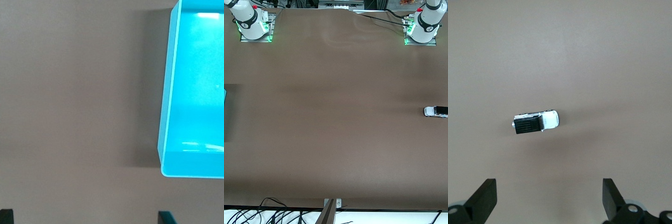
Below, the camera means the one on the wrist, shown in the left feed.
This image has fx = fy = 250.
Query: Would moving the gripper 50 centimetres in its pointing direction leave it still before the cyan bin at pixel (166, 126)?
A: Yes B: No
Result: B: No
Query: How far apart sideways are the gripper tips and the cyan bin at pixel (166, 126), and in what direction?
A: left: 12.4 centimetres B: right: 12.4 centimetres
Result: B: right: 12.4 centimetres
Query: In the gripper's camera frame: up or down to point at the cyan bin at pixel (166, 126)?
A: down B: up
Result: B: up
